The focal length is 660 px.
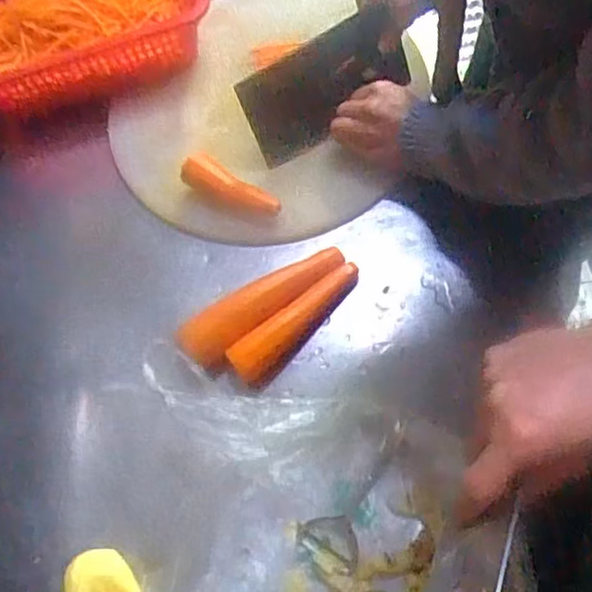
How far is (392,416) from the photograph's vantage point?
1.890 ft

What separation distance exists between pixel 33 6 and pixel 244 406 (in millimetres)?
504

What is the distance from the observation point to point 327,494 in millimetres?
563

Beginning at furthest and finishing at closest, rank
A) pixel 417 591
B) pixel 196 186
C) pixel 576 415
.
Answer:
pixel 196 186 → pixel 417 591 → pixel 576 415

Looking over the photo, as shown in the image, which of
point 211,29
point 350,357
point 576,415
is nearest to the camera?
point 576,415

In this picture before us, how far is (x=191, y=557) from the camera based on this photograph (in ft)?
1.768

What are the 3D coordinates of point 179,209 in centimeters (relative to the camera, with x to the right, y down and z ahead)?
(-12.3, -9.2, 70.4)

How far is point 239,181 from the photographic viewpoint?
0.693 m

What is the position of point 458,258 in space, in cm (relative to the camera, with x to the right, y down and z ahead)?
(16.5, -3.8, 66.2)

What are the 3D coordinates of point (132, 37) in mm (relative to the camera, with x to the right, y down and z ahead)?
(-174, -275, 716)

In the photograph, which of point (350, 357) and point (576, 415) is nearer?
point (576, 415)

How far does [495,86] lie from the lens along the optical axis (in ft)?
1.842

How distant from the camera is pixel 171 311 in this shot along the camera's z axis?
2.196 ft

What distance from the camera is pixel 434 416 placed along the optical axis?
57.1 centimetres

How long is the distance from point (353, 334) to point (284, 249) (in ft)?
0.386

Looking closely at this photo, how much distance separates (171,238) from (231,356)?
0.166m

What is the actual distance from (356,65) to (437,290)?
26.0 cm

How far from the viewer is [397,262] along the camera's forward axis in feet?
2.165

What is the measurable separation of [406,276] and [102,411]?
1.067ft

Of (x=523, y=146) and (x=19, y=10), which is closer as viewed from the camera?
(x=523, y=146)

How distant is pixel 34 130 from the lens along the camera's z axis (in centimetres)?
71.5

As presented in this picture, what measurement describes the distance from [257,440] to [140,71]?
1.425 ft
